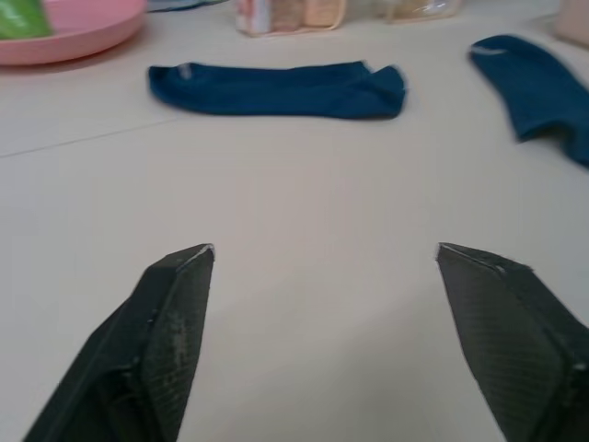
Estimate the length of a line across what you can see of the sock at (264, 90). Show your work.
Real span ≈ 18.6 cm
Endpoints: (152, 90), (404, 90)
Apparent span = 404 - 152 = 252 px
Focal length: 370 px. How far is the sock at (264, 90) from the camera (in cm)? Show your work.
Depth = focal length · real span / apparent span = 370 · 18.6 / 252 = 27.3 cm
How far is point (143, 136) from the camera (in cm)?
23.2
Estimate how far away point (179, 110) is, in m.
0.258
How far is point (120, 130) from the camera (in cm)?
23.7
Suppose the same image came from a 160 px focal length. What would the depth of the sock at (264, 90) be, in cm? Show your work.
Depth = focal length · real span / apparent span = 160 · 18.6 / 252 = 11.8 cm
